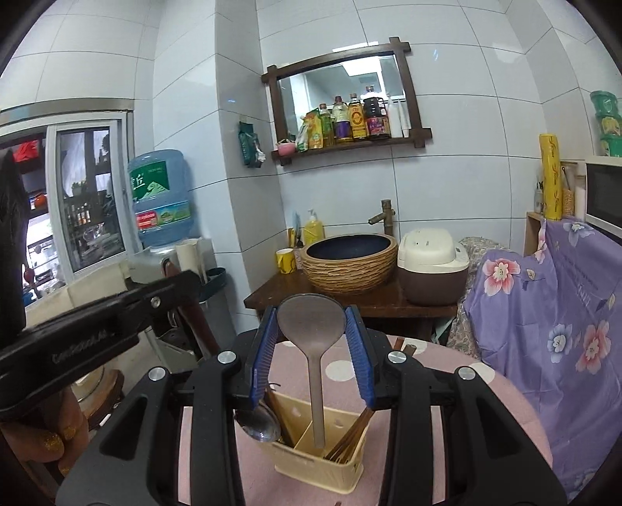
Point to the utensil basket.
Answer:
[317,469]

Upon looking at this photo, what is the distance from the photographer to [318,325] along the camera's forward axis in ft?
0.382

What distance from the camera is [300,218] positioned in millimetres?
1253

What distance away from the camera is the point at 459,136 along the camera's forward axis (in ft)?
2.770

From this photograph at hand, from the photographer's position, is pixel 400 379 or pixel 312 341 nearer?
pixel 400 379

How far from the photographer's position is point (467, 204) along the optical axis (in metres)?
0.929

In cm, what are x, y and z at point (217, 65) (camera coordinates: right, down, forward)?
(-40.4, -79.2, 73.5)

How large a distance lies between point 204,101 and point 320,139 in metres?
0.553

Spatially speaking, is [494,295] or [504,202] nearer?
[494,295]

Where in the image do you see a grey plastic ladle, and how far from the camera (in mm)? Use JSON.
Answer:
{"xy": [313, 338], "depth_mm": 117}

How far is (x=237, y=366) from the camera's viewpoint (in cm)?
7.5

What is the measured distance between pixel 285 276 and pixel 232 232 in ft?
1.091

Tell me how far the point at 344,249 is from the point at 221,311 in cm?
63.8

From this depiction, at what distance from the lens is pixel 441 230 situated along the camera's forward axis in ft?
2.572

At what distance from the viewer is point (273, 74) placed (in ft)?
3.316

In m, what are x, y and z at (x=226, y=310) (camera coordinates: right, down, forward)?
(-0.406, 0.281, 1.068)

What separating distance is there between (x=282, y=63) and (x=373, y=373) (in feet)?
4.703

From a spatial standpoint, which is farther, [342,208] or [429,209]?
[342,208]

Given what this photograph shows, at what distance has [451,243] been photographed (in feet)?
2.087
